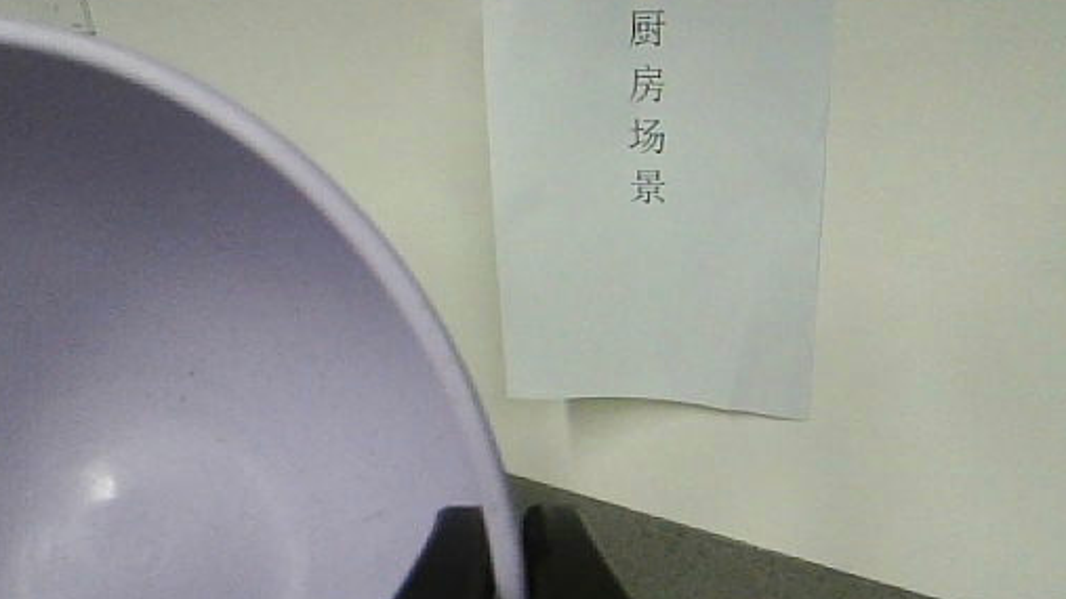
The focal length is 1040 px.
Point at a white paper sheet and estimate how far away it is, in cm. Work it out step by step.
Position in the image: (661, 87)
Edge pixels: (493, 186), (823, 186)
Span in the image = 823 - 493 = 330 px
Physical span: about 20.6 cm
Depth = focal length * physical span / span in the image = 1040 * 20.6 / 330 = 64.9 cm
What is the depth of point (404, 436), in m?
0.149
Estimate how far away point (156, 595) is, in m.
0.168
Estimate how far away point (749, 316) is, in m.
0.675
